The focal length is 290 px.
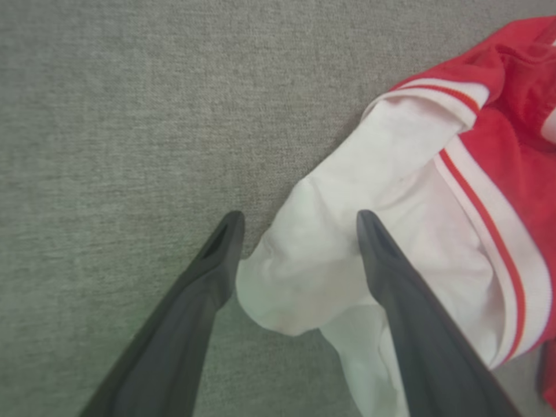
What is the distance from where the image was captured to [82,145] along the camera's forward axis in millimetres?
115

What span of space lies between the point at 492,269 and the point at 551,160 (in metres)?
0.067

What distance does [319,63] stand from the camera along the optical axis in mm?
135

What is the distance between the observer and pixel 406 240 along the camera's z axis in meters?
0.118

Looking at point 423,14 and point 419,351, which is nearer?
point 419,351

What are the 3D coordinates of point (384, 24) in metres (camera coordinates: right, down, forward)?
(0.058, -0.102, 0.145)

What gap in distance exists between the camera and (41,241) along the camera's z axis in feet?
0.358

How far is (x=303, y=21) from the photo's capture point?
0.138 metres

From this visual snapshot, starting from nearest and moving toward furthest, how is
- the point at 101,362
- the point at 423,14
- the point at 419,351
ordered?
1. the point at 419,351
2. the point at 101,362
3. the point at 423,14

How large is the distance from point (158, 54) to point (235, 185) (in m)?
0.066

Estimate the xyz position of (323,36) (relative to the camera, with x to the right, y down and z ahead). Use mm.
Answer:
(23, -87, 138)

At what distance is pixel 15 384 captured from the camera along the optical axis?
4.08 inches

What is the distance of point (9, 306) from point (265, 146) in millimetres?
109

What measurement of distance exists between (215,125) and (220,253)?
0.063 meters

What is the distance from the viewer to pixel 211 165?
120mm

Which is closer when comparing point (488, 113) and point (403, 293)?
point (403, 293)

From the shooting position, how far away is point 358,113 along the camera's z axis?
0.438 feet

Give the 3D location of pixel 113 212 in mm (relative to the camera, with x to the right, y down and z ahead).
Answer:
(-62, 2, 113)

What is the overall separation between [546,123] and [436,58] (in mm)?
67

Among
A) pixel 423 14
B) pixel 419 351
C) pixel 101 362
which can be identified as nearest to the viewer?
pixel 419 351

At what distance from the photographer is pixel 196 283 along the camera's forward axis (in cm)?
7.6

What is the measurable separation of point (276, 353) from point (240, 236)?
56mm

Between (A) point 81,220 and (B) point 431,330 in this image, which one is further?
(A) point 81,220
